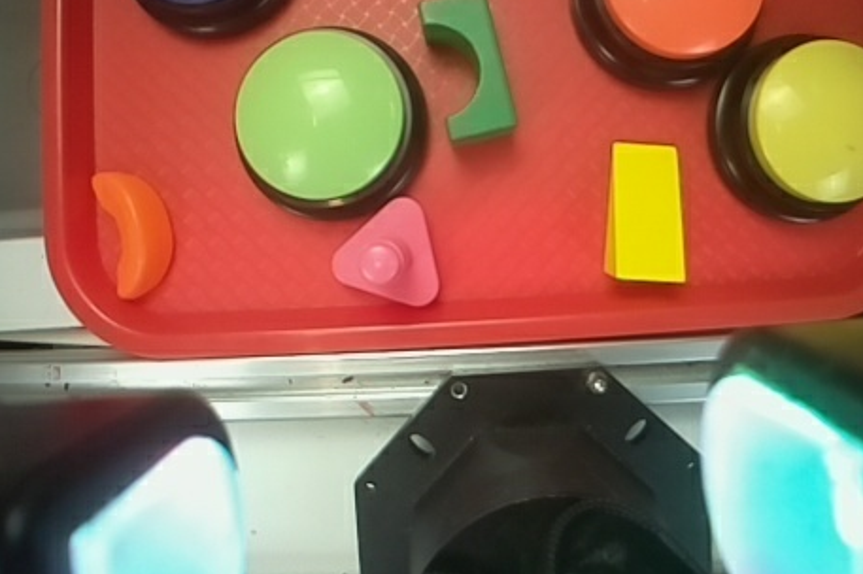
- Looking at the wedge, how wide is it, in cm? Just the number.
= 3.4
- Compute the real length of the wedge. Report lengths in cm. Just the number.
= 6.2
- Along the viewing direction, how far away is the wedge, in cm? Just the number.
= 27.3
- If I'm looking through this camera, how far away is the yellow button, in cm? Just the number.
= 25.5
